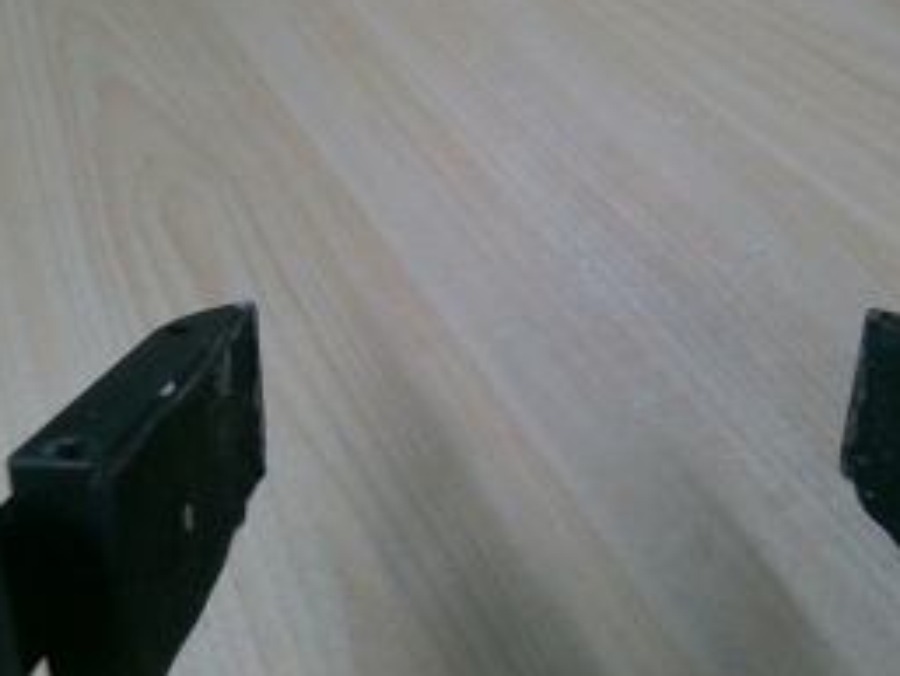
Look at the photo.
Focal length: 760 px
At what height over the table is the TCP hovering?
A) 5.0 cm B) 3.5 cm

B

